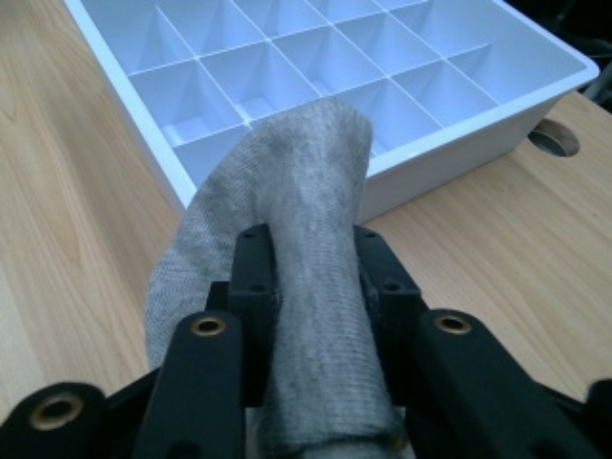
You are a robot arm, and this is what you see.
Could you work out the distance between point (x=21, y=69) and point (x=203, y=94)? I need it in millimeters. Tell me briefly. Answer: Point (x=21, y=69) and point (x=203, y=94) are 170 mm apart.
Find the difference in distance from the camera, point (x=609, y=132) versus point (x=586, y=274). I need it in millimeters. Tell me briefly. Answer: The camera's distance to point (x=609, y=132) is greater than its distance to point (x=586, y=274) by 101 mm.
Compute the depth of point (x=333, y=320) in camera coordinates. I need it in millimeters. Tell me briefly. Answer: Point (x=333, y=320) lies at roughly 73 mm from the camera.
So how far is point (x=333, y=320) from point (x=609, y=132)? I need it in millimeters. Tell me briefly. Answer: The Euclidean distance from point (x=333, y=320) to point (x=609, y=132) measures 447 mm.
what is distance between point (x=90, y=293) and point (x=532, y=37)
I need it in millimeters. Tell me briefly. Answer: Straight-line distance, point (x=90, y=293) to point (x=532, y=37): 364 mm.
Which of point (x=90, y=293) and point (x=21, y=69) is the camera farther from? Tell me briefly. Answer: From the camera's viewpoint, the farther of point (x=90, y=293) and point (x=21, y=69) is point (x=21, y=69).
